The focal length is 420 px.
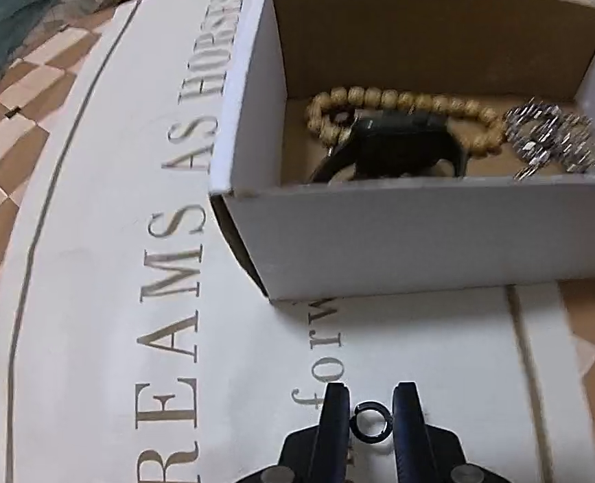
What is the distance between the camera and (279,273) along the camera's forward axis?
5.37 inches

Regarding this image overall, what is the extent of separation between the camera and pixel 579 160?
6.84 inches

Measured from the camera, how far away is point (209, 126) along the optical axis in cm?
21.3

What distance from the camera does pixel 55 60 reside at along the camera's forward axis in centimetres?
29.2

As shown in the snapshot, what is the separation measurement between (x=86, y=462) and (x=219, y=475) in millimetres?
58

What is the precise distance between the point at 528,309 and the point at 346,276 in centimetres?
7.4

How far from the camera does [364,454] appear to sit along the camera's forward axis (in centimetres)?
12.7

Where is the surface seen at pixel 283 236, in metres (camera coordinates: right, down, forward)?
(-0.004, -0.001, 0.115)

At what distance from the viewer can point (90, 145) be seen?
22.2cm

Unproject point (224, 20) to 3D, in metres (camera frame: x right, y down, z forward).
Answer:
(-0.058, -0.159, 0.273)

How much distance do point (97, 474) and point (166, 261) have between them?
0.09m

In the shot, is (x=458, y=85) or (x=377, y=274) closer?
(x=377, y=274)

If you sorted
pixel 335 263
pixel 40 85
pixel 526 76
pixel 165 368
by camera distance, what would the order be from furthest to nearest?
pixel 40 85, pixel 526 76, pixel 165 368, pixel 335 263

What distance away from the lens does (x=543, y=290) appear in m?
0.15

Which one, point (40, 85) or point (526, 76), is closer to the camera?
point (526, 76)

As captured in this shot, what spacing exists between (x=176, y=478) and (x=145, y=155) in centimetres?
15.5

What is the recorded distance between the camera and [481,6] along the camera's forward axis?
0.16 m

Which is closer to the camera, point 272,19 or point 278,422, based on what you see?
point 278,422

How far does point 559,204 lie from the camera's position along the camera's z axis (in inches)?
3.89

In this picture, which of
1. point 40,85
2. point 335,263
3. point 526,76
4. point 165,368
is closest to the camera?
point 335,263

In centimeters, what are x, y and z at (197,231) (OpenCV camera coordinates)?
(-4.3, -0.5, 18.0)

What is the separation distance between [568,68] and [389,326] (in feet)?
0.56

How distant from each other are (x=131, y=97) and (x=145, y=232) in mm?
108
